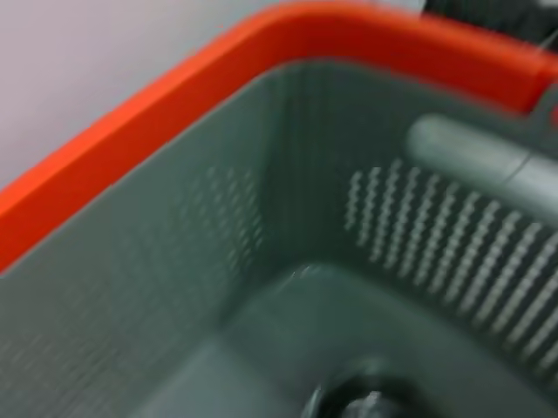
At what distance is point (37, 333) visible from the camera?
23.3 cm

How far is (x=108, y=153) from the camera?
8.38 inches

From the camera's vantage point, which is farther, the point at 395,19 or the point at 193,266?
the point at 193,266

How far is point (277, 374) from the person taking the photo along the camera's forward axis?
362 mm

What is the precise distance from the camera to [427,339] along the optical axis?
0.367 metres

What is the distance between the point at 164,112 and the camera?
0.742ft

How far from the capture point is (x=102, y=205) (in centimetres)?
22.3

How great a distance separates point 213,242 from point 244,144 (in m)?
0.063

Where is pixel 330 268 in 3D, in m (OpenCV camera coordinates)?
(0.043, 0.042, 0.400)

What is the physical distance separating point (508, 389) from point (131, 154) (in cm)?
27.8

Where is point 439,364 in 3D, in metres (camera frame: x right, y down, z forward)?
(0.111, 0.101, 0.357)

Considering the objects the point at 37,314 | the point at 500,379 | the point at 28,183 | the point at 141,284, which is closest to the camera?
the point at 28,183

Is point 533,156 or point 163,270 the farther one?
point 163,270

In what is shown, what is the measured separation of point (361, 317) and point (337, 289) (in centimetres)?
2.7

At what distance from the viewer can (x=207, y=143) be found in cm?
25.6

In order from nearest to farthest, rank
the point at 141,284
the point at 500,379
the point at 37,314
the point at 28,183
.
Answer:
the point at 28,183
the point at 37,314
the point at 141,284
the point at 500,379

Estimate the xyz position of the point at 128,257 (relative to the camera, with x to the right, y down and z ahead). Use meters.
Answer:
(-0.069, 0.021, 0.255)

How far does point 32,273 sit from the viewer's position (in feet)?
0.697

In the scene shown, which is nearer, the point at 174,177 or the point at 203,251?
the point at 174,177

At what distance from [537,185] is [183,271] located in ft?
0.608

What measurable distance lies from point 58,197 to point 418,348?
261mm

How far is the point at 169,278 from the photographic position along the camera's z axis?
293 mm

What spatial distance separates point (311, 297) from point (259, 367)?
0.210 ft
